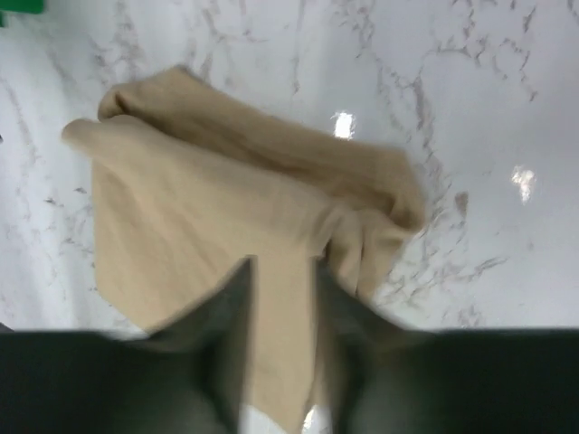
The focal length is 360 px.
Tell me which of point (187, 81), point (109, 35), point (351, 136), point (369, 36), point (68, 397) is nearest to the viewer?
point (68, 397)

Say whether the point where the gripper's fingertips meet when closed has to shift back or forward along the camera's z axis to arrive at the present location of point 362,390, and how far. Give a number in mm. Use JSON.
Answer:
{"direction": "back", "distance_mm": 96}

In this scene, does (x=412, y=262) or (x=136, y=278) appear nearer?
(x=412, y=262)

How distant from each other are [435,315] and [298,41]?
193 mm

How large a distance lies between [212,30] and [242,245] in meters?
0.147

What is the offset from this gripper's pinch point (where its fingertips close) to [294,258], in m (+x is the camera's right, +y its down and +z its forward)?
(0.006, 0.005, 0.080)

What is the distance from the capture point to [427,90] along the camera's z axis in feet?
0.621

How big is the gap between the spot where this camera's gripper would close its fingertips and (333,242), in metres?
0.073

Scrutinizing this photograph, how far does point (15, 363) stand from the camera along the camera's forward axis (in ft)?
0.106

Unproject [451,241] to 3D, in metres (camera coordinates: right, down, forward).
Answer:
(0.097, 0.014, 0.208)

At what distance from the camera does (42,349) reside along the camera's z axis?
33 millimetres

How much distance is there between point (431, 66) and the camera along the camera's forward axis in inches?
7.27

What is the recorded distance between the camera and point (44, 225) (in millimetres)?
426

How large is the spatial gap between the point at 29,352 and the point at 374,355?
0.118ft

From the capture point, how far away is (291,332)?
262 mm

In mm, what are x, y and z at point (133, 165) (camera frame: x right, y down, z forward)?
(-111, -38, 252)

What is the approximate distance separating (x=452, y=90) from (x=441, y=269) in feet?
0.342

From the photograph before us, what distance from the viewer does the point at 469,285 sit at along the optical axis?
0.693 ft

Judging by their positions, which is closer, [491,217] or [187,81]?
[491,217]

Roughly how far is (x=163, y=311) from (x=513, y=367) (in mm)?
308

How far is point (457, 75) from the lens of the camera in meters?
0.181

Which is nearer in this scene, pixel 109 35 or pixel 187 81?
pixel 187 81

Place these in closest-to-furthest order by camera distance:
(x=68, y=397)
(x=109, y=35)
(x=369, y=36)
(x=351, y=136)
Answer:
(x=68, y=397), (x=369, y=36), (x=351, y=136), (x=109, y=35)

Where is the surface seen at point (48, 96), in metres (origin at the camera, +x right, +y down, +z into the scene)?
(-0.234, -0.119, 0.341)

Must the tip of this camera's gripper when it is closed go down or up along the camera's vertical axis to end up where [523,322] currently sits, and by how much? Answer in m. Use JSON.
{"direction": "down", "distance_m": 0.040}

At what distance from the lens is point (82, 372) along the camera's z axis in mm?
32

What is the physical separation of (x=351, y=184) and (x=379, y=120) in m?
0.041
